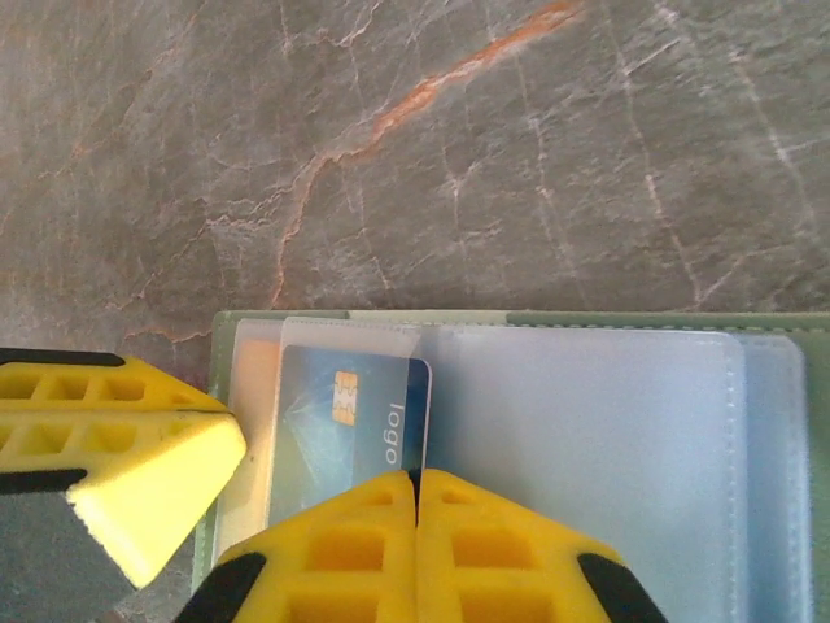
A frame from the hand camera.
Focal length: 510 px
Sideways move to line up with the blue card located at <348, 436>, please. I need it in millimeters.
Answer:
left: 16 millimeters
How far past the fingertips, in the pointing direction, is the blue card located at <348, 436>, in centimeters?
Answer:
2.0 centimeters
